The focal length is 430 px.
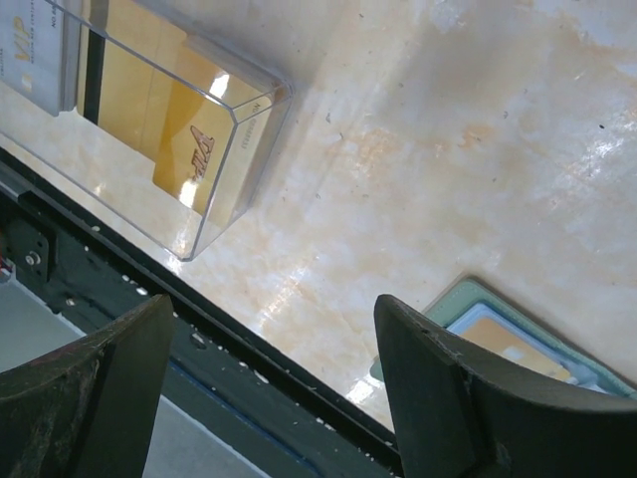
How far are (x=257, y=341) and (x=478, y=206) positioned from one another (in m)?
0.200

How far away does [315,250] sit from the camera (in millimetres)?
271

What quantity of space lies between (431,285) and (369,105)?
0.107 meters

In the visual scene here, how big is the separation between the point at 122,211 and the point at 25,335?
28.8cm

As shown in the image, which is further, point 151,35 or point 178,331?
point 178,331

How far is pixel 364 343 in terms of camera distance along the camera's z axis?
292mm

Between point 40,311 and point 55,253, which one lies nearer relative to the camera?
point 55,253

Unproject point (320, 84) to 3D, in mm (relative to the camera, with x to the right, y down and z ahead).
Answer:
(1, -79, 220)

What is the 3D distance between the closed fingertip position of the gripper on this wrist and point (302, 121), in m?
0.120

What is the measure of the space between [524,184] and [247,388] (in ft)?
0.893

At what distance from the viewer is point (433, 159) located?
0.218 meters

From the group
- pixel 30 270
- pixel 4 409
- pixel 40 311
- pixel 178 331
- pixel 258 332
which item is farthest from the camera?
pixel 40 311

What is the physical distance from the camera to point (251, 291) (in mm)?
311

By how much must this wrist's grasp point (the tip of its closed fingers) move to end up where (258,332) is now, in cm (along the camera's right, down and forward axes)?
(-3.1, 5.0, 18.0)

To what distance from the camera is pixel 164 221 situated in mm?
311

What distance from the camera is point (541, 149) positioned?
0.650ft

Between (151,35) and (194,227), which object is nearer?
(151,35)

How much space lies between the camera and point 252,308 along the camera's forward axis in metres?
0.319

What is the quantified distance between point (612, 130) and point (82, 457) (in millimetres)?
215

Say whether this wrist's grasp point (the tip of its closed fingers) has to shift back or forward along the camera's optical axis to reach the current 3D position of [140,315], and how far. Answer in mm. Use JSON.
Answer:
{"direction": "back", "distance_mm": 36}

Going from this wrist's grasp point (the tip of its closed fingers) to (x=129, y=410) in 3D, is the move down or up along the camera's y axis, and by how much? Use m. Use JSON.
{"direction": "down", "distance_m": 0.020}

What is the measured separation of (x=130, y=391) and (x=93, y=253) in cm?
30.3

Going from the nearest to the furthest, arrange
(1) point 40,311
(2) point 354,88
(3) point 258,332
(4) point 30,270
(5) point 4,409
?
(5) point 4,409 < (2) point 354,88 < (3) point 258,332 < (4) point 30,270 < (1) point 40,311

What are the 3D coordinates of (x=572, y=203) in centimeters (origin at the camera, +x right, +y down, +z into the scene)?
(11.5, -1.6, 20.4)

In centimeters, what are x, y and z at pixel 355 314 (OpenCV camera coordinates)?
(2.4, 4.9, 28.3)

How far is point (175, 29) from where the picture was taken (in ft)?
0.752

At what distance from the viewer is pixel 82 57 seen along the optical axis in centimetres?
24.3
